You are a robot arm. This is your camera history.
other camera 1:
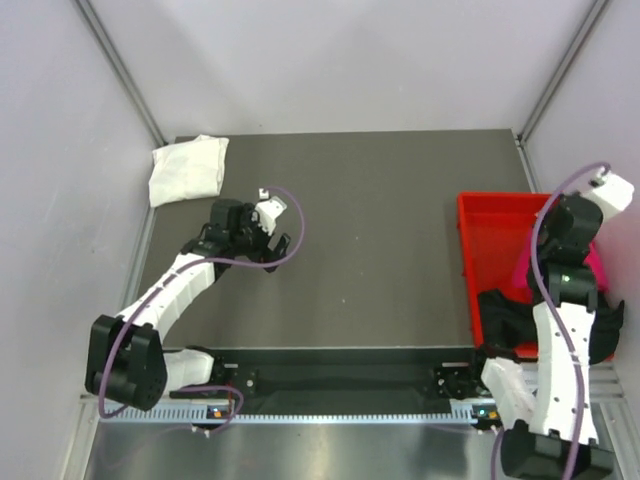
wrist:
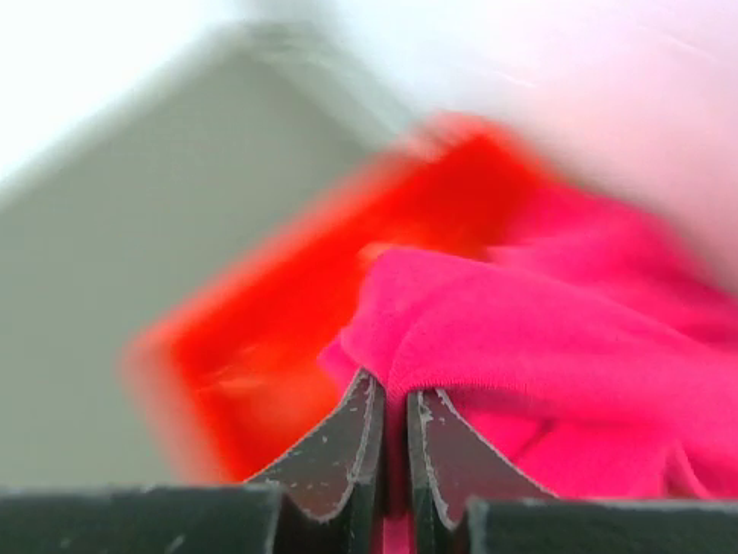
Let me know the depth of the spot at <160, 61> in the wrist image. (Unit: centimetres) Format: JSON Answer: {"estimate_cm": 62.7}
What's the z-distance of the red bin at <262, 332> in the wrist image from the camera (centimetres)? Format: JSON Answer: {"estimate_cm": 45.0}
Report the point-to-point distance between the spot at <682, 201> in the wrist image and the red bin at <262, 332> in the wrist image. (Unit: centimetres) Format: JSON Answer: {"estimate_cm": 29.8}
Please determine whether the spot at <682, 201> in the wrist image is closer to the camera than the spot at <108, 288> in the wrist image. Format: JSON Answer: {"estimate": true}
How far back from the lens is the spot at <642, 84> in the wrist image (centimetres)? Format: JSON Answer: {"estimate_cm": 29.7}
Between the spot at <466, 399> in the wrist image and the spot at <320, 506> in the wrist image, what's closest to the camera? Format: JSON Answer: {"estimate": "spot at <320, 506> in the wrist image"}
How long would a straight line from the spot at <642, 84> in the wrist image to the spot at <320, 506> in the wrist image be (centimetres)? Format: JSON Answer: {"estimate_cm": 30.0}
